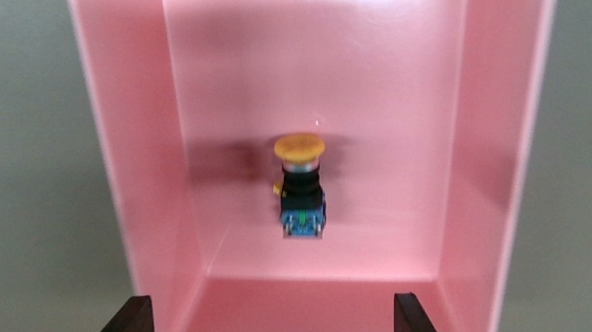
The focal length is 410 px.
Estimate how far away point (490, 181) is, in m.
0.252
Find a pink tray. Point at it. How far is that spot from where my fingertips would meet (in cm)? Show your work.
Where the fingertips would meet: at (274, 301), depth ~ 16.4 cm
Pink tray: at (379, 24), depth ~ 29.3 cm
Ahead = object depth - fingertip depth = 29.3 - 16.4 = 12.9 cm
Right of the fingertips ~ 6.7 cm
Down from the fingertips ~ -15.2 cm
Straight-line distance = sqrt(ahead**2 + right**2 + down**2) = sqrt(12.9**2 + 6.7**2 + (-15.2)**2) = 21.0 cm
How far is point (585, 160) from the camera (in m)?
0.318
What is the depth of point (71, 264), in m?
0.399
